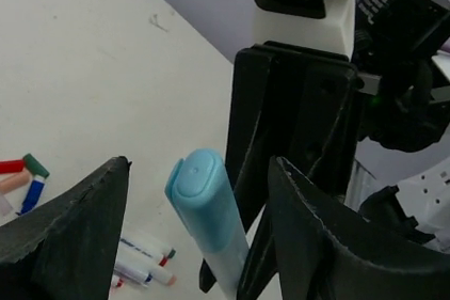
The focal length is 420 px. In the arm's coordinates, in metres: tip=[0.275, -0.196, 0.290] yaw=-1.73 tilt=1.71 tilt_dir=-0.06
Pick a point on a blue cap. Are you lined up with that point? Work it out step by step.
Blue cap: at (199, 192)
Going straight down, the gripper lands at: (203, 160)
Error right in the image ≈ -0.001 m
Error up in the image ≈ -0.016 m
Image right, in the arm's axes = (cos(yaw), sin(yaw)) = (cos(-1.73), sin(-1.73)) = (-0.159, -0.987)
Image up, in the arm's axes = (-sin(yaw), cos(yaw)) = (0.987, -0.159)
Move = error right × image right + error up × image up = -0.001 × (-0.159, -0.987) + (-0.016) × (0.987, -0.159) = (-0.016, 0.004) m
Goal = tip + move = (0.275, -0.196) + (-0.016, 0.004) = (0.259, -0.192) m
Length of the move = √((-0.016)² + 0.004²) = 0.016 m
Lined up (within 0.02 m)? 0.016 < 0.02, so yes
